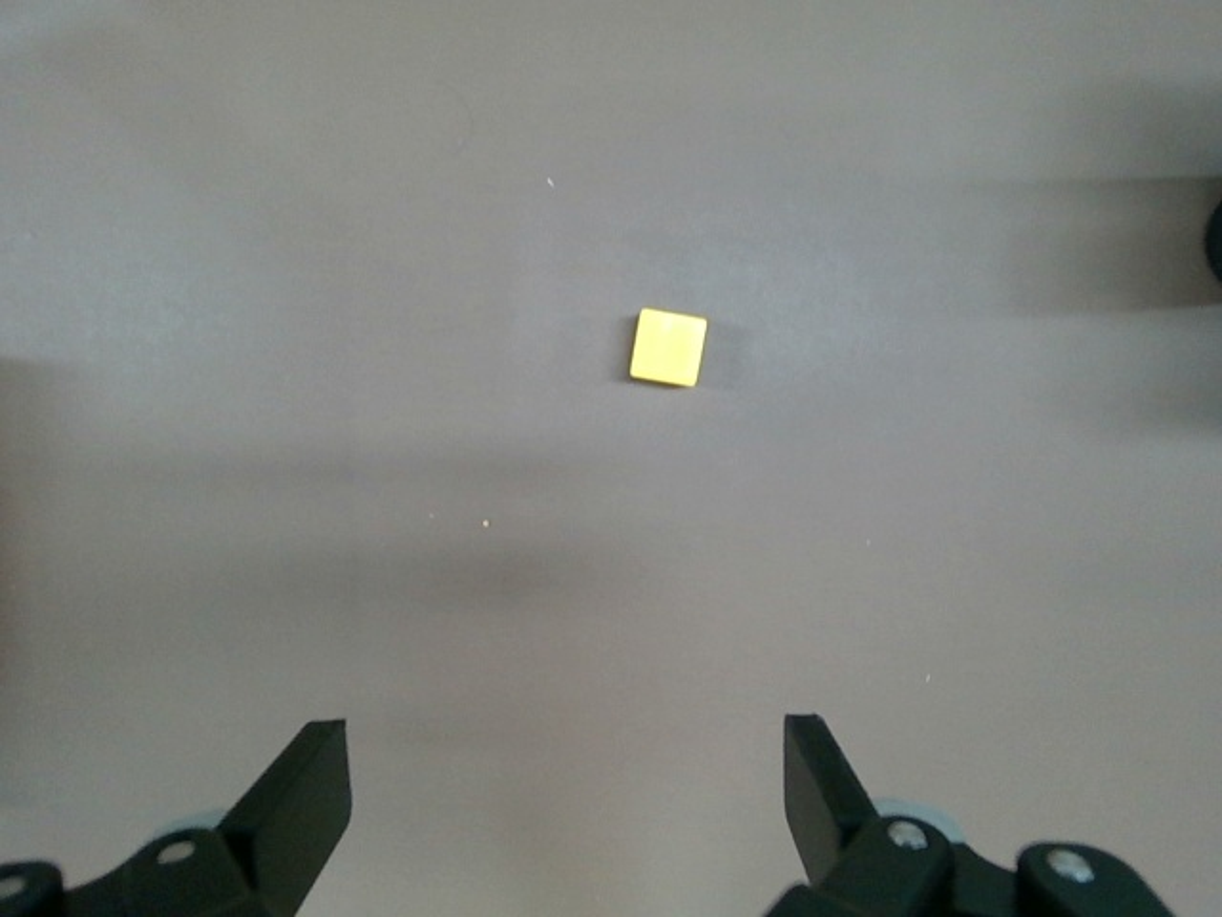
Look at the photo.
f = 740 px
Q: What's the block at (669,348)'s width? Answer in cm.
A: 5 centimetres
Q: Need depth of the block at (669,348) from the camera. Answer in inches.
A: 21 inches
